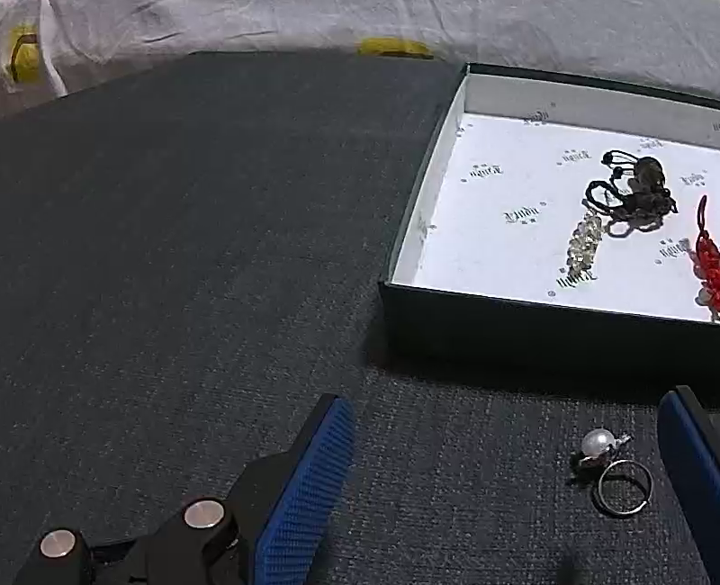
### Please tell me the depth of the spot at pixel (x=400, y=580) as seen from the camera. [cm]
14.3 cm

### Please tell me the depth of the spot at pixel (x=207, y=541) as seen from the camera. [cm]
7.6 cm

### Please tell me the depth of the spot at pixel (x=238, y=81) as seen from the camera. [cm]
43.8 cm

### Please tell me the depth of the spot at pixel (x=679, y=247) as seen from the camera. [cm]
23.1 cm

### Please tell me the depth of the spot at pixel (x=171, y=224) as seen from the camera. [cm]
27.9 cm

